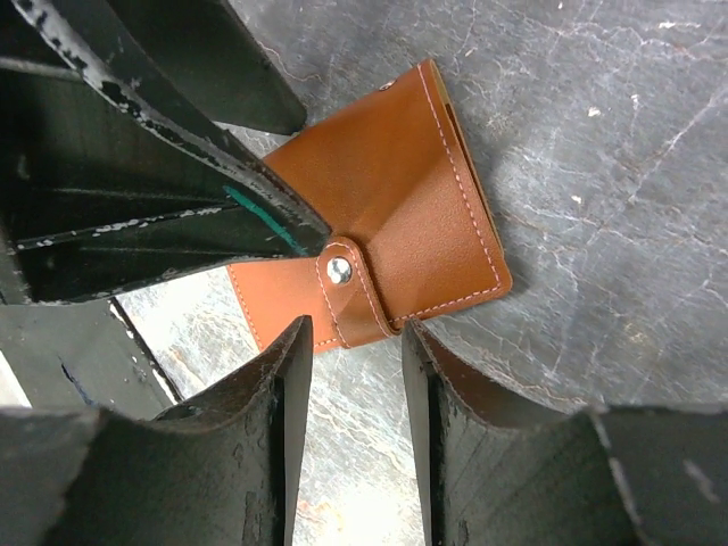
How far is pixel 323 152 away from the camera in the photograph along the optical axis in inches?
6.16

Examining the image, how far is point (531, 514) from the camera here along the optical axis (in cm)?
4.7

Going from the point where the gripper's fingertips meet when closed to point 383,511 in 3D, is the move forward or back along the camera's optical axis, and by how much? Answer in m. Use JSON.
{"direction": "forward", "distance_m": 0.033}

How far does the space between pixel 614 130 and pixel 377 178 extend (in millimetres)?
73

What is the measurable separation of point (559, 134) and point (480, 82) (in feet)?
0.10

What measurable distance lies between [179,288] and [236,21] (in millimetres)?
133

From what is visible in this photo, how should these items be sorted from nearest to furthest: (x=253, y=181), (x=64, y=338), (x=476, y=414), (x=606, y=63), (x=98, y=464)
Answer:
(x=98, y=464) < (x=476, y=414) < (x=253, y=181) < (x=606, y=63) < (x=64, y=338)

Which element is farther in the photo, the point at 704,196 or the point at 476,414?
the point at 704,196

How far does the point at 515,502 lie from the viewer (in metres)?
0.05

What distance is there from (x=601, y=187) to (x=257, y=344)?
0.460 feet

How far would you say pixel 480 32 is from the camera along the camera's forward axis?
0.14 m

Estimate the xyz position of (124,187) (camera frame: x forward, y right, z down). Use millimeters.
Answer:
(102, -55, -20)

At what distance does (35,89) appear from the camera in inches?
3.11

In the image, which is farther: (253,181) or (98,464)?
(253,181)

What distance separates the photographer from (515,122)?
14.3 centimetres

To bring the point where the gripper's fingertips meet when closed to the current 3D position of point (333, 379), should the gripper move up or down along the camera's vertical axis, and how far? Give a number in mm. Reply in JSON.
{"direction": "down", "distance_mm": 26}

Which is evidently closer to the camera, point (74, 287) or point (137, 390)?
point (74, 287)

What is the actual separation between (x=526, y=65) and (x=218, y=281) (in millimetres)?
155

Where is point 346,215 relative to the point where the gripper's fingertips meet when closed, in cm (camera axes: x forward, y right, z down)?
(0.5, -0.3, -3.8)

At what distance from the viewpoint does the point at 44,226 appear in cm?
9.4

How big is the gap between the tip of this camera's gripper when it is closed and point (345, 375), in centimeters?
4.2

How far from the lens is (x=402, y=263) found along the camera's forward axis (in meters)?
0.15

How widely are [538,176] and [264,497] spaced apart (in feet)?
0.40

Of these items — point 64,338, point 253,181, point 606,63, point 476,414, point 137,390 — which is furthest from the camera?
point 64,338

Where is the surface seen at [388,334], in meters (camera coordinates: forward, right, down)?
(0.155, 0.009, 0.021)

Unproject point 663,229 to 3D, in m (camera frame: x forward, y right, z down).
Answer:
(0.128, 0.088, -0.013)

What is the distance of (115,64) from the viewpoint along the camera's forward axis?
0.07 meters
